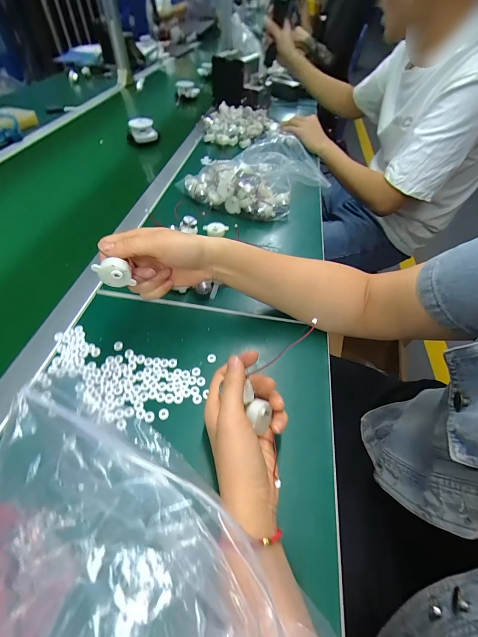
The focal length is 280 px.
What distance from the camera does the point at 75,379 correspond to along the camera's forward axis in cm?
33.8

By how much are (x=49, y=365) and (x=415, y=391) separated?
0.570 m

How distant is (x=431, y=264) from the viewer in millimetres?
300

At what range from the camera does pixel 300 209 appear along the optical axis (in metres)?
0.614

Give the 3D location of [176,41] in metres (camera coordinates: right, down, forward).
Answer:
(-0.395, -1.742, 1.784)

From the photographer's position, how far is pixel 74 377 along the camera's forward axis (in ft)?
1.111

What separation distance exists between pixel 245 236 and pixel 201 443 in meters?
0.412

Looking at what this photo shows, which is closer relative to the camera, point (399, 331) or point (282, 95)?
point (399, 331)

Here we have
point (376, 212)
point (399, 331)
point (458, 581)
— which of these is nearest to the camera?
point (458, 581)

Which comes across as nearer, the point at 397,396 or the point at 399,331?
the point at 399,331

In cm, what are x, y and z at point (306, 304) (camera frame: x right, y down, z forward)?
(9.1, -1.8, 38.1)

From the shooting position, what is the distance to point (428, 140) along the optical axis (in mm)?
601

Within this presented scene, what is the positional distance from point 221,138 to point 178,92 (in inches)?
18.99

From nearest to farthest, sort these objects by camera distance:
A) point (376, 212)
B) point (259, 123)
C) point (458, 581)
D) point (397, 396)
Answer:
point (458, 581) < point (397, 396) < point (376, 212) < point (259, 123)

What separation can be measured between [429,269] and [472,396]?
0.130 m

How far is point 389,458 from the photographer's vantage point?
0.374 m

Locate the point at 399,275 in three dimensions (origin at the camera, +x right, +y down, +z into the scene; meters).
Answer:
(0.203, -0.054, 0.359)

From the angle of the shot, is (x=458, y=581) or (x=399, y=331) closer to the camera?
(x=458, y=581)

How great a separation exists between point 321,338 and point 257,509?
23.2 centimetres

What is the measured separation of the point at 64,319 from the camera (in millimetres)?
405

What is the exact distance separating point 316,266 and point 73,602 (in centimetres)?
40.4

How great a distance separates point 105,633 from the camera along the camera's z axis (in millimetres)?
210

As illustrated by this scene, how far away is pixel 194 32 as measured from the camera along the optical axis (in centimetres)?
202.2
